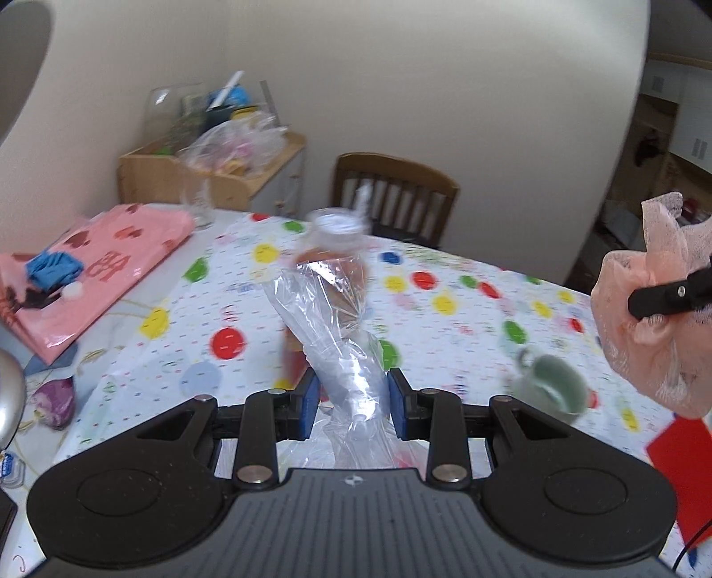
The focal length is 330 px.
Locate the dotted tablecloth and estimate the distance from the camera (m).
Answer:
[445,285], 0.529 m

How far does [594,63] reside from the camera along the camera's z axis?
2.522 feet

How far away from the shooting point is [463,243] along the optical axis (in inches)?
50.37

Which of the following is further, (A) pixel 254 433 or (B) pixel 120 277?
(B) pixel 120 277

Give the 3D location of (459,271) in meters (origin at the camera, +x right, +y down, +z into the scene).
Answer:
(0.188, -0.042, 0.573)

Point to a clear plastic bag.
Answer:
[329, 320]

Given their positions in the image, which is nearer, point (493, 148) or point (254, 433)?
point (254, 433)

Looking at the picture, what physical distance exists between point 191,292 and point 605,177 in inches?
58.96

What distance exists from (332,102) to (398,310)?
0.88 meters

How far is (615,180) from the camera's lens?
2.19m

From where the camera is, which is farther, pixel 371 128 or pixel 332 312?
pixel 371 128

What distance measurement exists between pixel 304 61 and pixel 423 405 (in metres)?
1.17

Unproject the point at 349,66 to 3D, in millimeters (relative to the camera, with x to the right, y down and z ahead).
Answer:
(-14, -763, 923)

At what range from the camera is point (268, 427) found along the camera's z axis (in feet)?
0.26

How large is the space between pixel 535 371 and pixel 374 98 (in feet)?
3.31

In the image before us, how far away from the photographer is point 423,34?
0.83 m

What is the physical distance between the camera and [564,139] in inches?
38.50

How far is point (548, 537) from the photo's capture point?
0.111ft

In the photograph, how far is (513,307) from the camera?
1.700 ft
